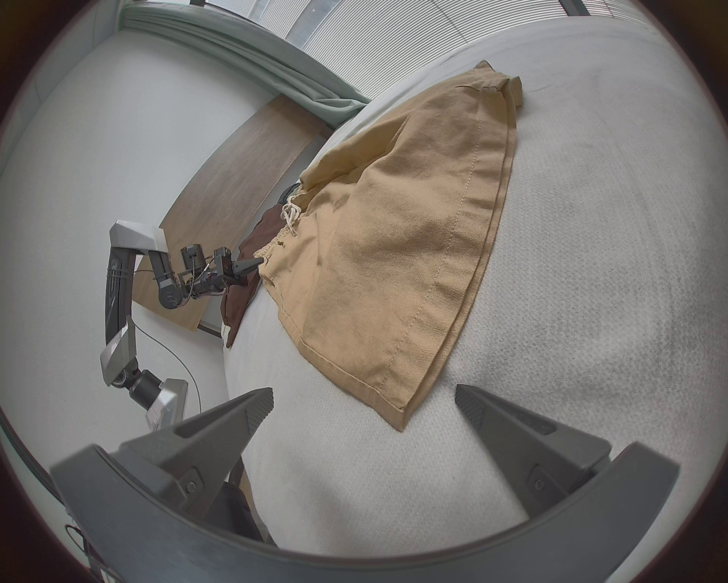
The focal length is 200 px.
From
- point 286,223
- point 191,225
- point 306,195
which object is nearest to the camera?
point 306,195

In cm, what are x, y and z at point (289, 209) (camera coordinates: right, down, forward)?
(-17.3, -19.3, 42.5)

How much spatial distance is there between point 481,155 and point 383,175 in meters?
0.074

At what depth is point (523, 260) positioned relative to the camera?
0.231 ft

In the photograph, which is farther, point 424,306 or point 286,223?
point 286,223

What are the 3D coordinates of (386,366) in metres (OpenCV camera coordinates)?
(0.013, 0.039, 0.100)

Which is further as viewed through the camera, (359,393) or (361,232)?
(361,232)

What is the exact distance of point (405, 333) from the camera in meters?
0.102

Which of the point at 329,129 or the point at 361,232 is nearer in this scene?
the point at 361,232

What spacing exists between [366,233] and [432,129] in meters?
0.095

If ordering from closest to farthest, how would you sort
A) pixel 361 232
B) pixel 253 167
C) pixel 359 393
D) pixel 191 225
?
pixel 359 393 → pixel 361 232 → pixel 191 225 → pixel 253 167

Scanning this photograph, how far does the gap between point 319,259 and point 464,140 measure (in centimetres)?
18.6

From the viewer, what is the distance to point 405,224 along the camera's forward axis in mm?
125

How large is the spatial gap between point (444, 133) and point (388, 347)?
0.501 ft

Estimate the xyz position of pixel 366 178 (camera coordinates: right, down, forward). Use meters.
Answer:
(0.003, -0.095, 0.151)

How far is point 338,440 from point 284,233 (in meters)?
0.421

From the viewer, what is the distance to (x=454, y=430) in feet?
0.205

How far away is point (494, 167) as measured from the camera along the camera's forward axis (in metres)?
0.094

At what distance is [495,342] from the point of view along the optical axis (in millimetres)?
67

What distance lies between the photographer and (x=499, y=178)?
3.61 inches

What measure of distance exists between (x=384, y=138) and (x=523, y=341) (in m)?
0.220

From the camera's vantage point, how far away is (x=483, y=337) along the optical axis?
72mm

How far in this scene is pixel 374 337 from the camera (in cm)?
11.6
